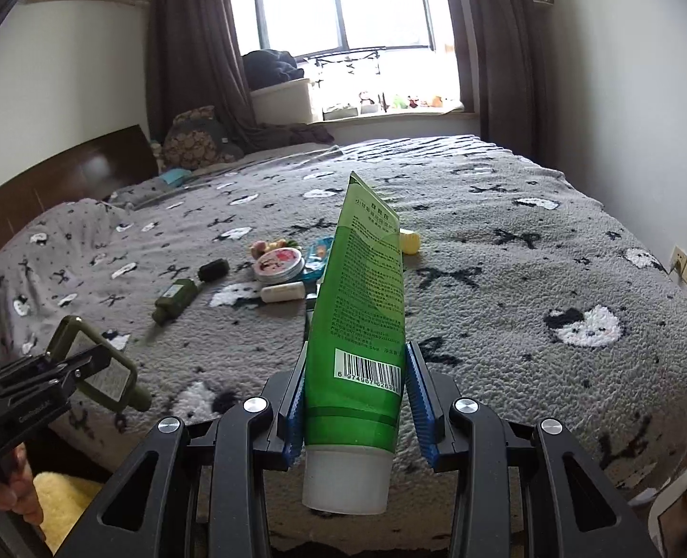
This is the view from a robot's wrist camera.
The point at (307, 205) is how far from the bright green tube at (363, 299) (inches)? 21.9 in
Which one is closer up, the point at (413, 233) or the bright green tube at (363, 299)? the bright green tube at (363, 299)
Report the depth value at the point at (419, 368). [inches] 3.8 in
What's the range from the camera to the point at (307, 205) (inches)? 25.2 in
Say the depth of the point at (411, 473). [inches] 6.7 in
